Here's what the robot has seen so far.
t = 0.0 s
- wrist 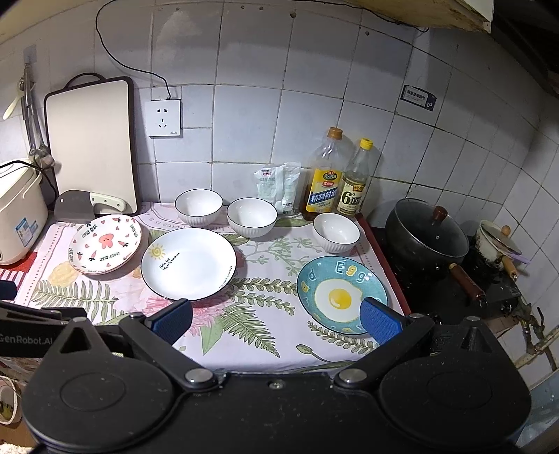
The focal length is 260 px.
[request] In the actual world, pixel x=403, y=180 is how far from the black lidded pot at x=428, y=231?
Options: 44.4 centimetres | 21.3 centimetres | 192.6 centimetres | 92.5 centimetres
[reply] 21.3 centimetres
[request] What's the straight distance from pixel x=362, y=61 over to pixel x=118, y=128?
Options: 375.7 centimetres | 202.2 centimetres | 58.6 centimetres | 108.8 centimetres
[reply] 58.6 centimetres
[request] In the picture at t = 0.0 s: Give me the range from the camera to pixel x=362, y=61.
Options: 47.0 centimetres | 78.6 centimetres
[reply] 47.0 centimetres
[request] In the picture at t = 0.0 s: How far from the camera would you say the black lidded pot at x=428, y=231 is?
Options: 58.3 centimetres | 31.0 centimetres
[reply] 58.3 centimetres
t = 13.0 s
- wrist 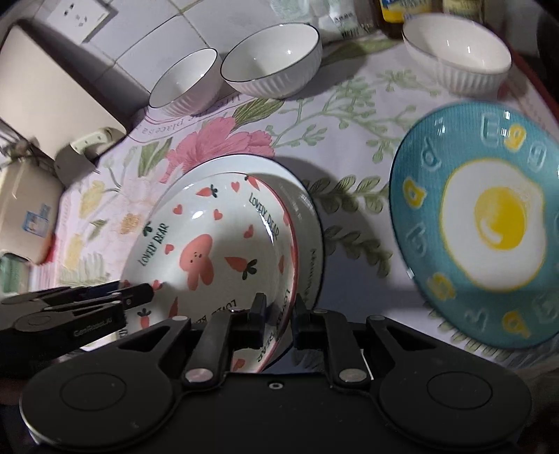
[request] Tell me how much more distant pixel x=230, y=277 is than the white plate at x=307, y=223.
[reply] 2.9 centimetres
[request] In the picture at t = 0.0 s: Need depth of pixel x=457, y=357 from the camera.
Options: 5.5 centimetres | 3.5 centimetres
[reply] 5.5 centimetres
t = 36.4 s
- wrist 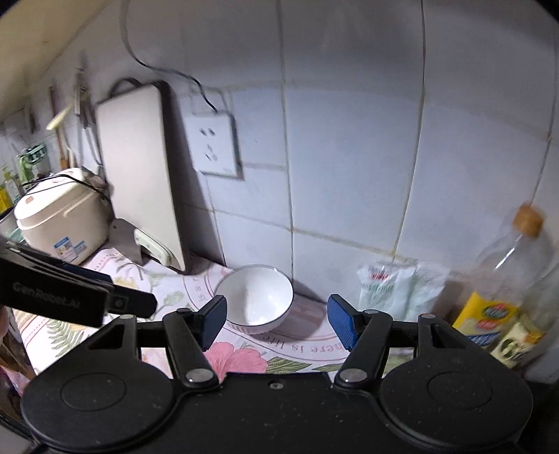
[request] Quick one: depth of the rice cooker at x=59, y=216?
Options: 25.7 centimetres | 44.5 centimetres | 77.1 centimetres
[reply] 44.5 centimetres
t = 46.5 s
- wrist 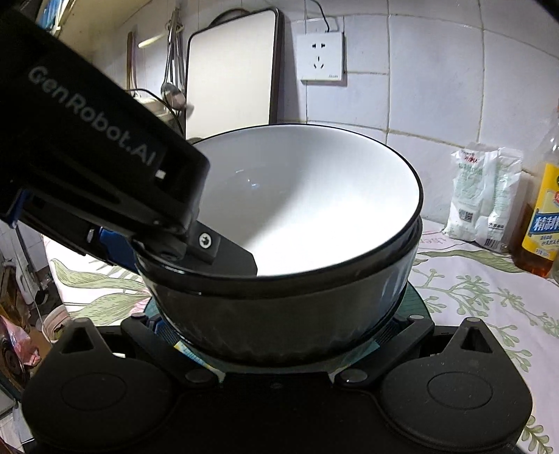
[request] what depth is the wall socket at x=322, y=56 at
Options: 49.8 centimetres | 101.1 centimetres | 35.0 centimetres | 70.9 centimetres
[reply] 35.0 centimetres
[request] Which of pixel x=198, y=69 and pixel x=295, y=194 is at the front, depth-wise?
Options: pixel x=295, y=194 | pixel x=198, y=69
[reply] pixel x=295, y=194
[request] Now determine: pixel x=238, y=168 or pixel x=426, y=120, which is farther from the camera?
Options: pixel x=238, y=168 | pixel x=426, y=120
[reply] pixel x=426, y=120
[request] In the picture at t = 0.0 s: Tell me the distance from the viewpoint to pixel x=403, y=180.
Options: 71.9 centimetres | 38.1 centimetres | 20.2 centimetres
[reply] 71.9 centimetres
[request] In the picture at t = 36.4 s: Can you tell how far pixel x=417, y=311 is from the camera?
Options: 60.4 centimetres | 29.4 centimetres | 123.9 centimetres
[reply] 29.4 centimetres
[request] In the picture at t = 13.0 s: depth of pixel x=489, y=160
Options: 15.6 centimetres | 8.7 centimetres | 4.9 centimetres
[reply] 15.6 centimetres
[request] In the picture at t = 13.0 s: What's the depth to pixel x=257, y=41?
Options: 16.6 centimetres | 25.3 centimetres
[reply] 25.3 centimetres
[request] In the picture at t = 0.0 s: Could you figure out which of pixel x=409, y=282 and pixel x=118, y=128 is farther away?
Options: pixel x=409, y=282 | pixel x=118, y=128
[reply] pixel x=409, y=282
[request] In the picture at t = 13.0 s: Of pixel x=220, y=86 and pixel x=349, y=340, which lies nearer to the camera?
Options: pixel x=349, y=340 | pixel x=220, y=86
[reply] pixel x=349, y=340
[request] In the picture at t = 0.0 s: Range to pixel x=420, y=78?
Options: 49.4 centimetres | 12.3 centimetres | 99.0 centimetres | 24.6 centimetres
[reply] 49.4 centimetres
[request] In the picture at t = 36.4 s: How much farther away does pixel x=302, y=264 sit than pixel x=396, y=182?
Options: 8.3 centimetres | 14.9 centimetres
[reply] 14.9 centimetres
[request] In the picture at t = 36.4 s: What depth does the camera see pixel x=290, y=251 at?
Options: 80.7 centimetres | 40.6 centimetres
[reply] 40.6 centimetres
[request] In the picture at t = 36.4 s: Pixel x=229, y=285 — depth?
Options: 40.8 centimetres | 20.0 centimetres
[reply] 40.8 centimetres
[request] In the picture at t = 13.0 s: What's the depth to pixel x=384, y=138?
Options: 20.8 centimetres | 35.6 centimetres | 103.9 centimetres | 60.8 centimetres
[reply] 20.8 centimetres
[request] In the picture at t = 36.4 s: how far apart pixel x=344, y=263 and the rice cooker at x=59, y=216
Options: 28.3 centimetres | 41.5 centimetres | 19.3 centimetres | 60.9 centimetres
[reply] 60.9 centimetres
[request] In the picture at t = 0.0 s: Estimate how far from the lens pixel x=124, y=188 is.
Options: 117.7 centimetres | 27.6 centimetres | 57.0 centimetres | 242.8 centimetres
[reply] 57.0 centimetres
